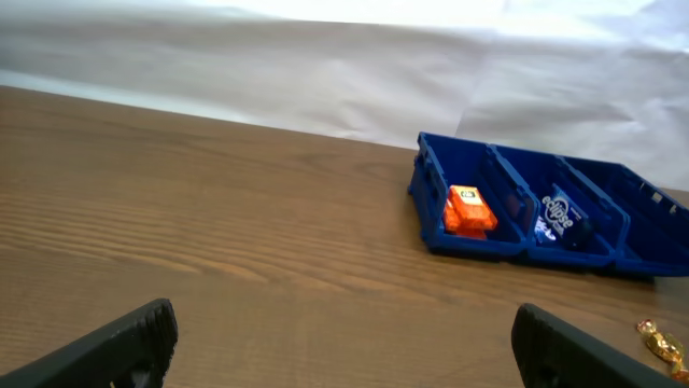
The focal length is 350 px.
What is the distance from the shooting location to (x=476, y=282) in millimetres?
362

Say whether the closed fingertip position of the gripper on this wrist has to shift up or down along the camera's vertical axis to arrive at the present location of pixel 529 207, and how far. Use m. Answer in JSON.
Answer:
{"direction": "up", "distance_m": 0.023}

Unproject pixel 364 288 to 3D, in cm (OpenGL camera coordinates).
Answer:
(2.6, -8.9, -33.2)

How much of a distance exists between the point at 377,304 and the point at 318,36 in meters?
0.412

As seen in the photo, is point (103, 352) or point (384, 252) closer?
point (103, 352)

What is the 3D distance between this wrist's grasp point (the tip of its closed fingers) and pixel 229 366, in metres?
0.192

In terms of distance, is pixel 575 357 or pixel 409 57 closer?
pixel 575 357

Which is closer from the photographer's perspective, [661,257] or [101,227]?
[101,227]

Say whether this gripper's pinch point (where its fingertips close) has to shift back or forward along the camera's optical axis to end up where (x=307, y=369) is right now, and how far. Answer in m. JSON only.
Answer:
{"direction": "forward", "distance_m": 0.160}

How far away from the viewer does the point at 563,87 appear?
1.836 ft

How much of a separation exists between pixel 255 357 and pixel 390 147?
447 mm

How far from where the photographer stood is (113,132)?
517 millimetres

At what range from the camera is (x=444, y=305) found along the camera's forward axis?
329mm

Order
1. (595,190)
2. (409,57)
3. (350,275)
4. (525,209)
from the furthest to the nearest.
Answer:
(409,57)
(595,190)
(525,209)
(350,275)

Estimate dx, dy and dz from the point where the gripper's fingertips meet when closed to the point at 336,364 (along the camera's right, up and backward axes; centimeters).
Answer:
(-0.1, -9.2, -16.6)

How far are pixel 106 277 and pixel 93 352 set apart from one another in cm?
27.4

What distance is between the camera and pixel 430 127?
1.980ft

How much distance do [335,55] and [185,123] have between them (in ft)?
0.885

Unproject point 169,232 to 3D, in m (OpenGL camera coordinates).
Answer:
(-0.172, -0.038, -0.356)

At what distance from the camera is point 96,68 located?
58.0 centimetres

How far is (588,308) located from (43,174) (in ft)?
2.031

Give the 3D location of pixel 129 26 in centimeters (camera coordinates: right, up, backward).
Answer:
(-32.6, 26.4, -54.2)

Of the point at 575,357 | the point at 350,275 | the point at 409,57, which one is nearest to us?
the point at 575,357

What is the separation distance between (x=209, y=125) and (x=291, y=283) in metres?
0.374

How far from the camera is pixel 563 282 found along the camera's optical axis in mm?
383

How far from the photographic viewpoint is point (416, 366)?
27.1cm

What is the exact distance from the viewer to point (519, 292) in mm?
358
